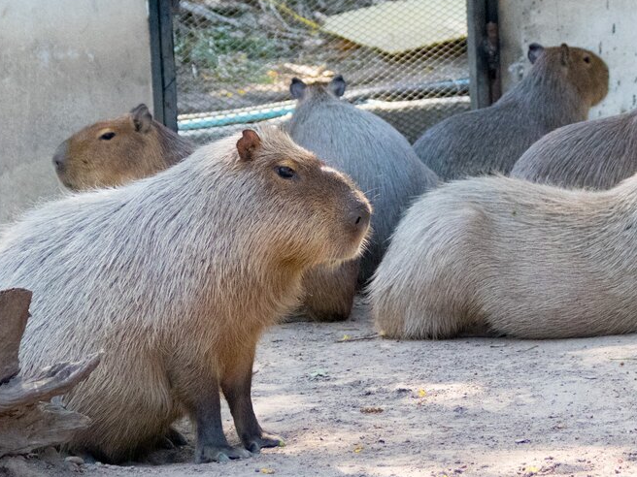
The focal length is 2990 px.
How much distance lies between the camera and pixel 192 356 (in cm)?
888

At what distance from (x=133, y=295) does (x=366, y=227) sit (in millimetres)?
764

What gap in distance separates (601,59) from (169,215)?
7420 mm

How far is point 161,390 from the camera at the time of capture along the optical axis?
8979 millimetres

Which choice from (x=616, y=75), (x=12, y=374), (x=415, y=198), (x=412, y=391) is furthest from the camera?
(x=616, y=75)

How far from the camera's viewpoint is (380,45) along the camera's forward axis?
16.8 meters

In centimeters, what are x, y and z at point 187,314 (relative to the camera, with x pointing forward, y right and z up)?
(885, -39, -22)

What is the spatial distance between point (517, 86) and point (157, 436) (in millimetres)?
6999

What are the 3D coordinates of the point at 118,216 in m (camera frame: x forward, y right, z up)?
(9.24, -0.61, 0.07)

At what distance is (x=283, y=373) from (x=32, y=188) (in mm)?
3679

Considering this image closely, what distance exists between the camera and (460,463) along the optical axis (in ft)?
27.9

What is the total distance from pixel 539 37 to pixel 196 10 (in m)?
1.92

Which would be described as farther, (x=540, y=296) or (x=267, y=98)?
(x=267, y=98)

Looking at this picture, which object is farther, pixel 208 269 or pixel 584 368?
pixel 584 368

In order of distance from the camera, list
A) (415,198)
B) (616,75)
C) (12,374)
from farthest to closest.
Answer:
(616,75) > (415,198) > (12,374)

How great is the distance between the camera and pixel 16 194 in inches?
578

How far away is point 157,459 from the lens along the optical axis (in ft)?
30.8

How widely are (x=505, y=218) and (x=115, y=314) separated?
138 inches

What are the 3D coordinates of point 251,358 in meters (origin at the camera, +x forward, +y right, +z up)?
(9.22, -0.20, -0.37)

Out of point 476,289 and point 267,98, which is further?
point 267,98

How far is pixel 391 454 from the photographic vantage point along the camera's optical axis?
8.83m

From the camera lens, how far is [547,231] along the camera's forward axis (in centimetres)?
1196

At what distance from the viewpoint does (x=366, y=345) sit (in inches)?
483
